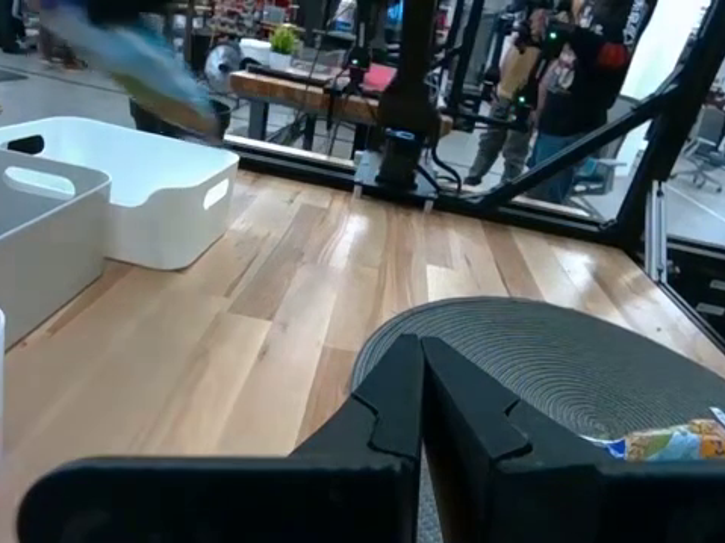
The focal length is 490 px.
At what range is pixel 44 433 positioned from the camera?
267 mm

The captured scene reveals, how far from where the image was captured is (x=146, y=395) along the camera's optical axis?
30.6 centimetres

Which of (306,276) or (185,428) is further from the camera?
(306,276)

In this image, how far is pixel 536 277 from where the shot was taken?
0.590 metres

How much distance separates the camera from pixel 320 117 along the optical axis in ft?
6.179

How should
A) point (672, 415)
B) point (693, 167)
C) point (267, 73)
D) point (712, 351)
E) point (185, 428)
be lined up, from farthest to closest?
point (693, 167), point (267, 73), point (712, 351), point (672, 415), point (185, 428)

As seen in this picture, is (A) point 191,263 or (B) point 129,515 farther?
(A) point 191,263

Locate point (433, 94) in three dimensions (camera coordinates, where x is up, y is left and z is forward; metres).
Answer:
(0.235, -0.095, 0.649)

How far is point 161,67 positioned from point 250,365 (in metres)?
0.204

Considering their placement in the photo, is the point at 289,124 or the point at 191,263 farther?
the point at 289,124

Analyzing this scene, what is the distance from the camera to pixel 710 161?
3295mm

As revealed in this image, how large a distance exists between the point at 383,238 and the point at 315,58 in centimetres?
183.7

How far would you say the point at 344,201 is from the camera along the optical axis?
2.294 feet

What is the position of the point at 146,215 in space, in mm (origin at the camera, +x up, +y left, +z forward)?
(45, 175, 404)

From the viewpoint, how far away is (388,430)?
63mm

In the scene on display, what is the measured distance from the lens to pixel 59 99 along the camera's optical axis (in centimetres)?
335.1

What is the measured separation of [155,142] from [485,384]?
0.525m

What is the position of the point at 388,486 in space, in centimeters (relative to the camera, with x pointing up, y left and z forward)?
(-1.5, -0.2, 3.4)

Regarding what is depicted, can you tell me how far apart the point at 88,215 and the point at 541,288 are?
0.460 m

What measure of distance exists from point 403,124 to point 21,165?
447 mm

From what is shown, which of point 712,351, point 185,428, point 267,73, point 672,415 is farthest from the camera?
point 267,73

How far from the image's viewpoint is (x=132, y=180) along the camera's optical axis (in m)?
0.531

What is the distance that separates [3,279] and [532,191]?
31.69 inches
